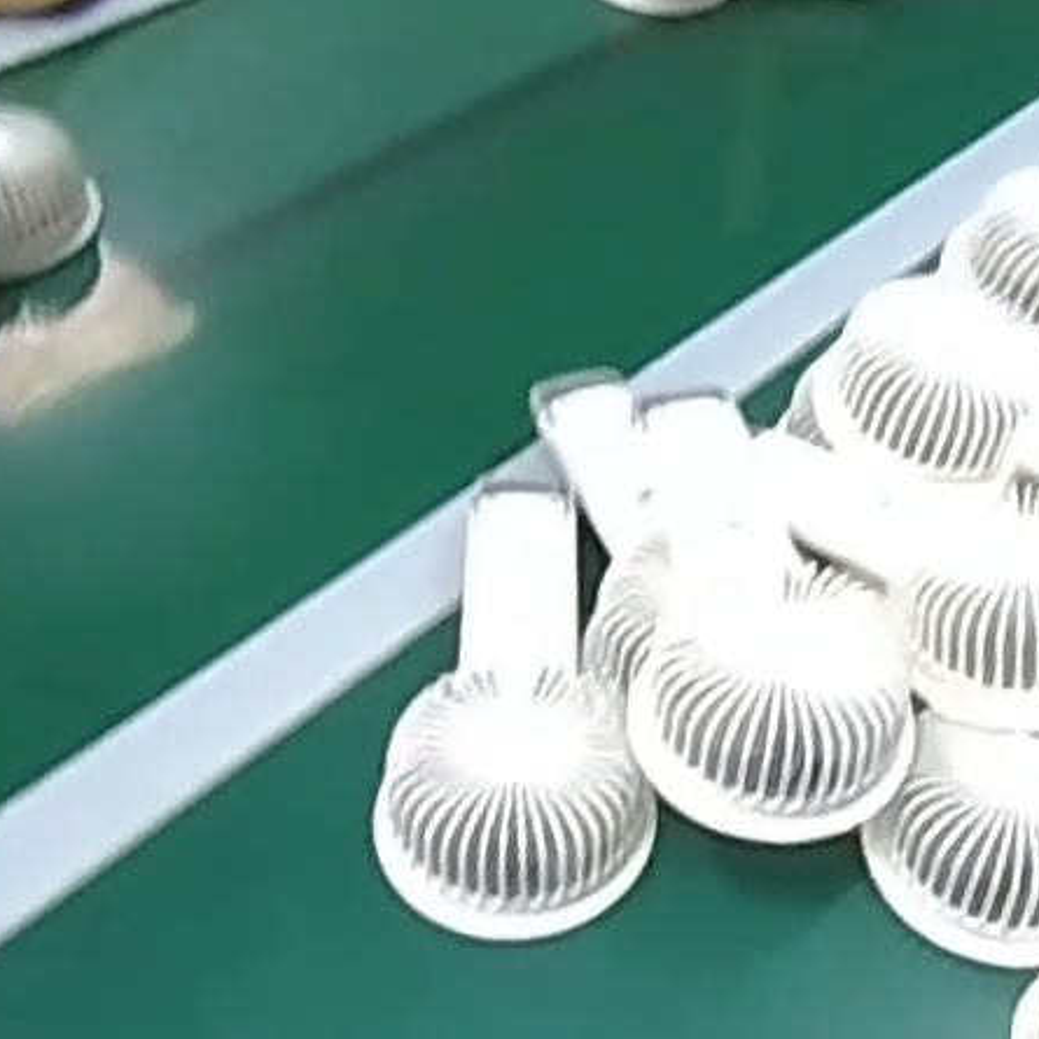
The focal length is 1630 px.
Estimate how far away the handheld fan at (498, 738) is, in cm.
55.7
